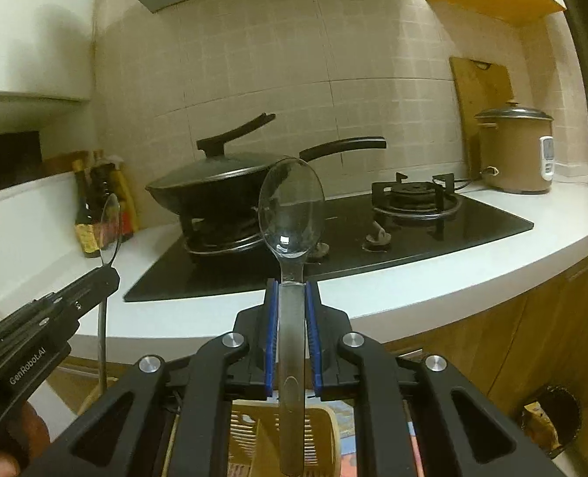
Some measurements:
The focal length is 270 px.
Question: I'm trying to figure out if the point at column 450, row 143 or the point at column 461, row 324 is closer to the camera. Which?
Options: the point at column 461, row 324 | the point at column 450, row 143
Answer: the point at column 461, row 324

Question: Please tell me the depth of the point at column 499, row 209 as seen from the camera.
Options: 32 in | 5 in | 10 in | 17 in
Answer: 17 in

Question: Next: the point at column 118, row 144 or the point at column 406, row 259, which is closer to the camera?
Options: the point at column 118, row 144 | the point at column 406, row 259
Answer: the point at column 406, row 259

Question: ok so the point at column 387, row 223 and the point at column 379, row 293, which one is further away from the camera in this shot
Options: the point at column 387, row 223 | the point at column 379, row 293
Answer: the point at column 387, row 223

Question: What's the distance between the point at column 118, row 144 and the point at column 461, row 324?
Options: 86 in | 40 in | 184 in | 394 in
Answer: 40 in

